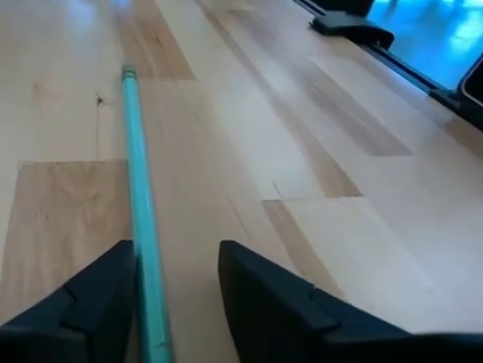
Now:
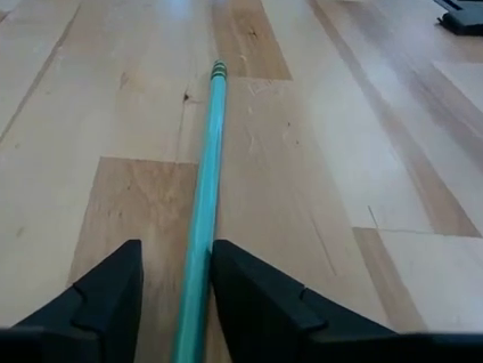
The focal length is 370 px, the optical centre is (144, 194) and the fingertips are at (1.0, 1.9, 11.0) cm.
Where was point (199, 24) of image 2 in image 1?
[105, 33]
